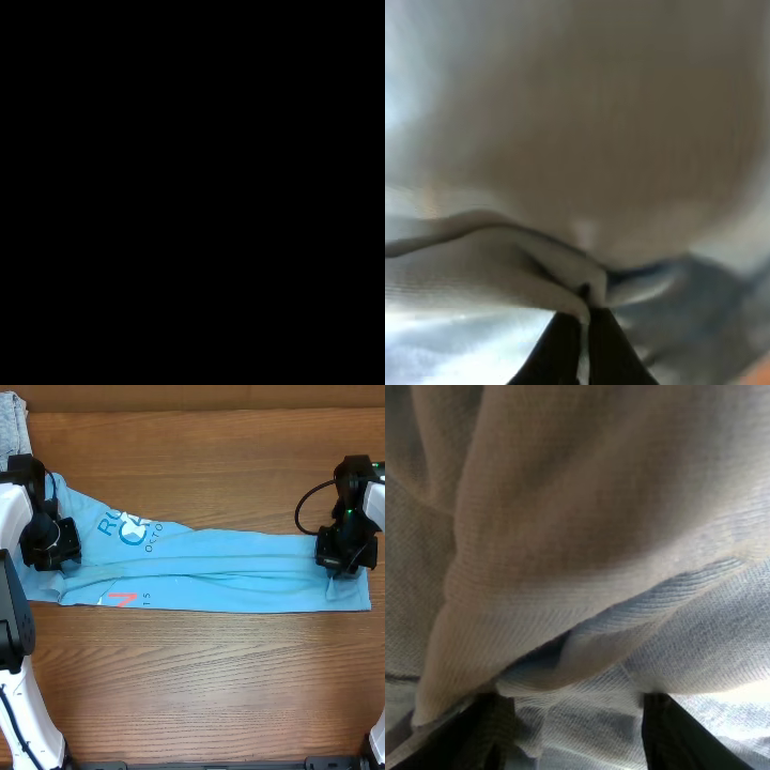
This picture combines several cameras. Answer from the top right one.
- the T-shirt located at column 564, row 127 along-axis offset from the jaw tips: 2.0 centimetres.
